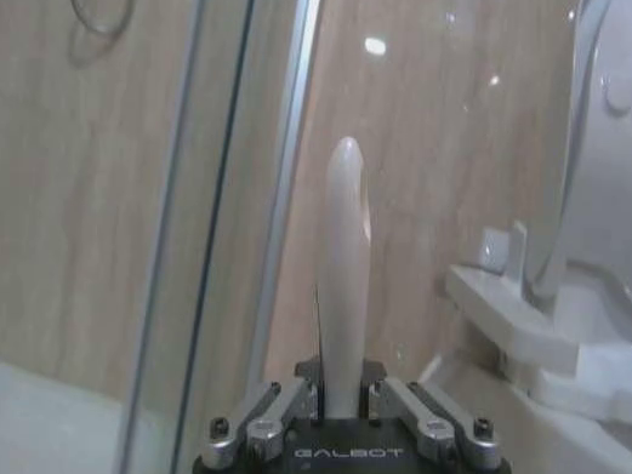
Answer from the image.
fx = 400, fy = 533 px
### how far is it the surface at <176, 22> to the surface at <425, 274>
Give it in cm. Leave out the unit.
71.8

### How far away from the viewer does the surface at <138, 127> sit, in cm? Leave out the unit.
92.3

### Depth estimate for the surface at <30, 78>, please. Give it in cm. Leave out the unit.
93.4

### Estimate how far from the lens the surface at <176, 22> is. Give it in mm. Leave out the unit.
933

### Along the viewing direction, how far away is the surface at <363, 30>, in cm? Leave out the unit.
89.3

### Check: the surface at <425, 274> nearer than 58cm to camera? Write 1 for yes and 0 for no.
0

